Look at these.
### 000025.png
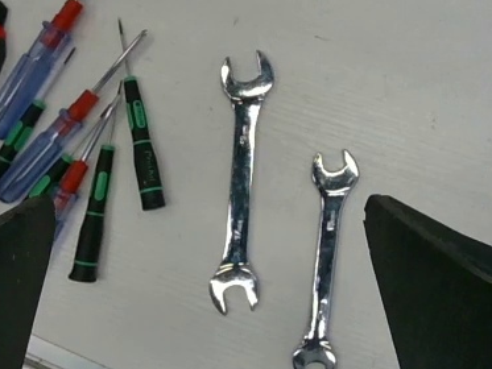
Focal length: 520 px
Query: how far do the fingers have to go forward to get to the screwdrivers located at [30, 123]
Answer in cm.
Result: 17.9
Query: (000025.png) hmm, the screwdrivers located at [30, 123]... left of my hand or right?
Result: left
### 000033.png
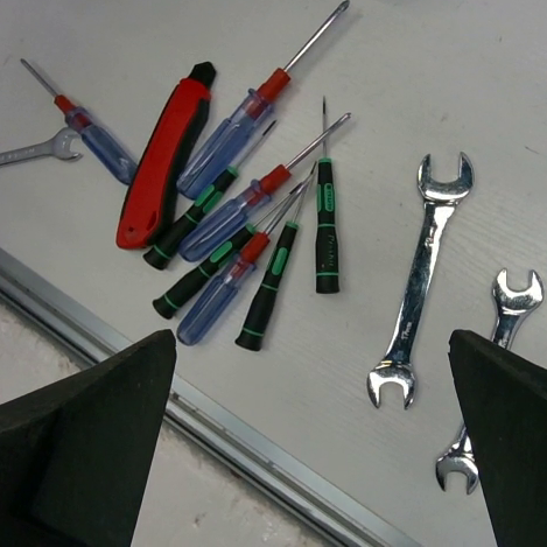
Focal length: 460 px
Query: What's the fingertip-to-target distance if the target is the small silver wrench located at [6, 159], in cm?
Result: 39.1
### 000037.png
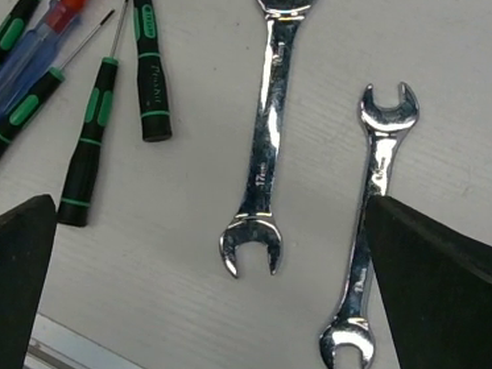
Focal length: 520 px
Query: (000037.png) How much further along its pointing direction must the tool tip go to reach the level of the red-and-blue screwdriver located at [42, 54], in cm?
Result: 15.4
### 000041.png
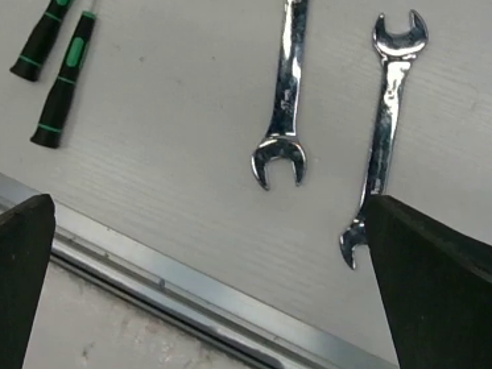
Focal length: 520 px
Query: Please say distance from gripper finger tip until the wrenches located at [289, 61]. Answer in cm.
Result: 19.7
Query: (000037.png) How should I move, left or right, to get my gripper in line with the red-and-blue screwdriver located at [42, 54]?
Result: left
